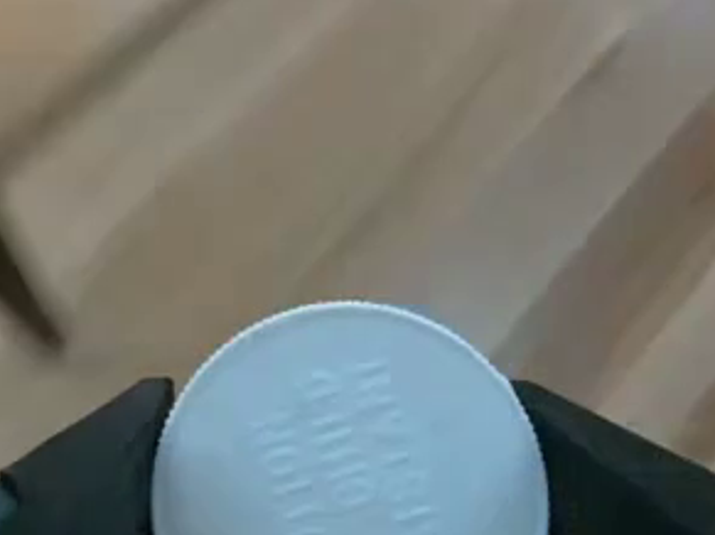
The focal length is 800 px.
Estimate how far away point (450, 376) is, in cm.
9.3
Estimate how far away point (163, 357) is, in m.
0.30
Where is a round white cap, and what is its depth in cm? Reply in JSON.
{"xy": [350, 501], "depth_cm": 9.0}
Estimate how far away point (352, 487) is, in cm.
9.0
